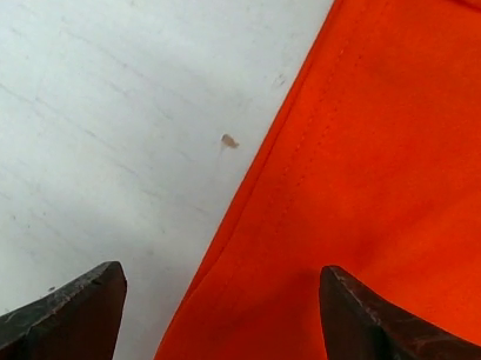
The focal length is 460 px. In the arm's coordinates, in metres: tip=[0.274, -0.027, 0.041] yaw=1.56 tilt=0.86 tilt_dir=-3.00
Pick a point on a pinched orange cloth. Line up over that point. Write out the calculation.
Pinched orange cloth: pixel (439, 159)
Where the gripper would land: (236, 263)
Error right in the picture ≈ 0.072 m
Error up in the picture ≈ 0.039 m
Picture right, in the arm's axes = (cos(yaw), sin(yaw)) = (cos(1.56), sin(1.56)) = (0.011, 1.000)
Picture up, in the arm's axes = (-sin(yaw), cos(yaw)) = (-1.000, 0.011)
Move = error right × picture right + error up × picture up = 0.072 × (0.011, 1.000) + 0.039 × (-1.000, 0.011) = (-0.038, 0.072) m
New position = tip + move = (0.274, -0.027) + (-0.038, 0.072) = (0.236, 0.045) m
Distance to move = √((-0.038)² + 0.072²) = 0.081 m
Lined up before the move (within 0.02 m)? 0.081 ≥ 0.02, so no
